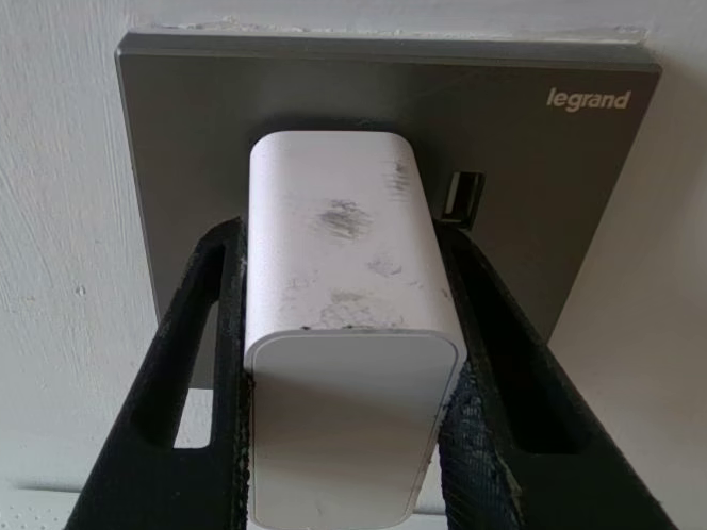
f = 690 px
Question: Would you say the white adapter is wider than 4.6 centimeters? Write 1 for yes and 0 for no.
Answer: 0

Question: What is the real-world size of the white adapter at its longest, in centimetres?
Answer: 7

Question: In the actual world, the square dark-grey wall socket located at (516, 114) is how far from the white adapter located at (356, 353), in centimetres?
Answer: 5

